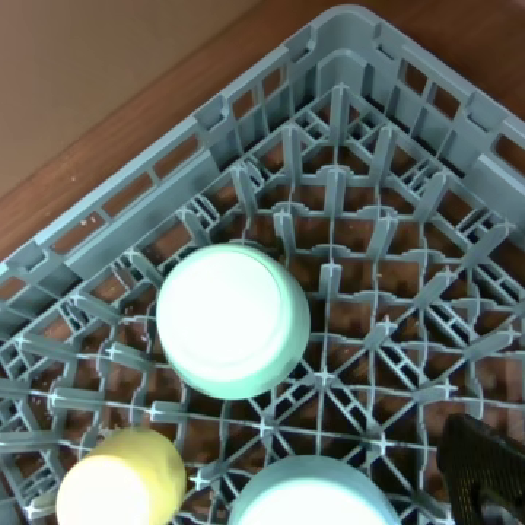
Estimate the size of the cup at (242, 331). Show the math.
True span ≈ 11.1 cm
Opposite edges: (176, 266), (286, 375)
Apparent span = √((286 − 176)² + (375 − 266)²) = 155 px
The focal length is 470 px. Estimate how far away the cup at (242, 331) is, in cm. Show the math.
Distance = focal length × true span / apparent span = 470 × 11.1 / 155 = 33.7 cm
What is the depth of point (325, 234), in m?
0.421
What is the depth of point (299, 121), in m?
0.463
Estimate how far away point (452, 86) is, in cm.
35.3
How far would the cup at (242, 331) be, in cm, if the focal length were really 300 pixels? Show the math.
Distance = focal length × true span / apparent span = 300 × 11.1 / 155 = 21.5 cm
